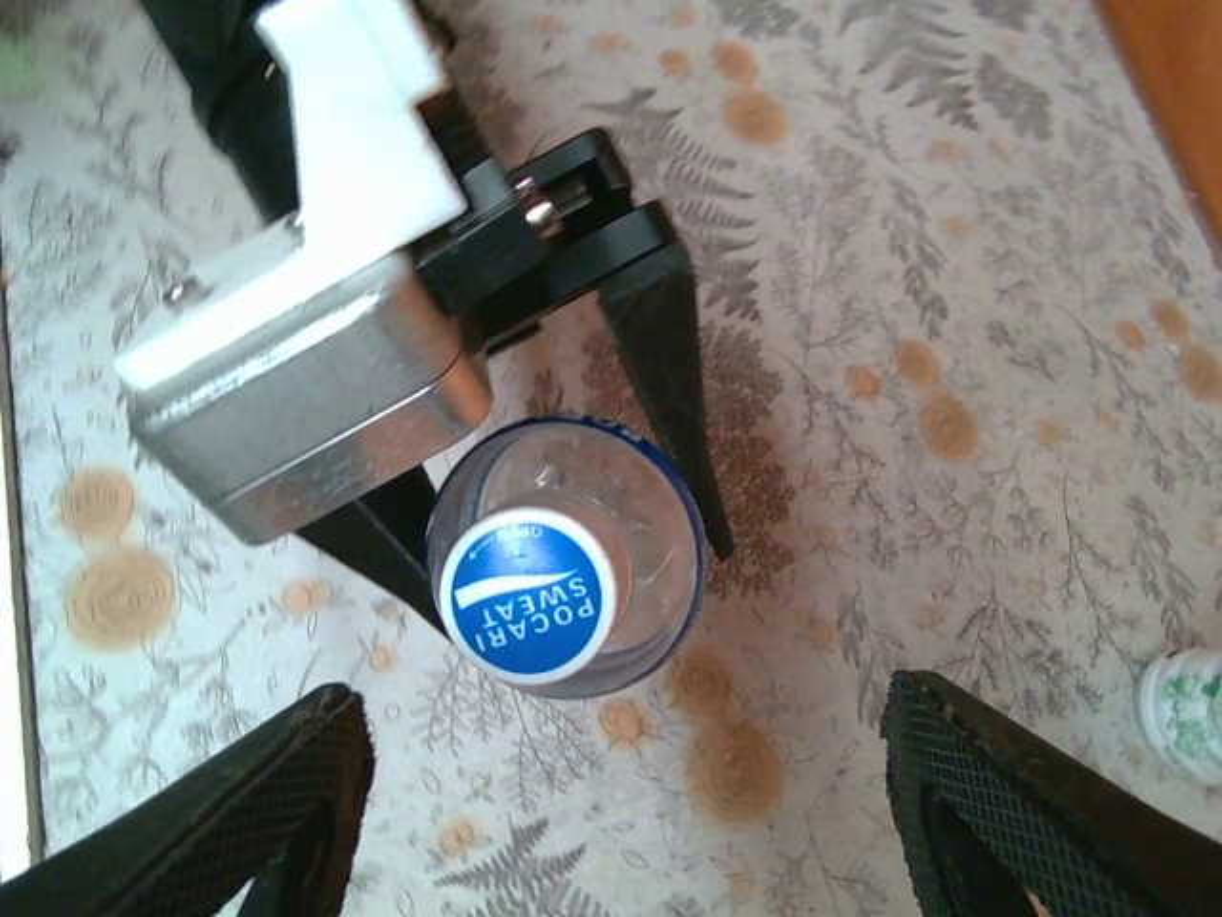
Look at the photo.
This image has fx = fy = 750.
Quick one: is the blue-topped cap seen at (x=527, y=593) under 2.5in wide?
Yep
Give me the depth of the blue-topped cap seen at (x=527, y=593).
4.6in
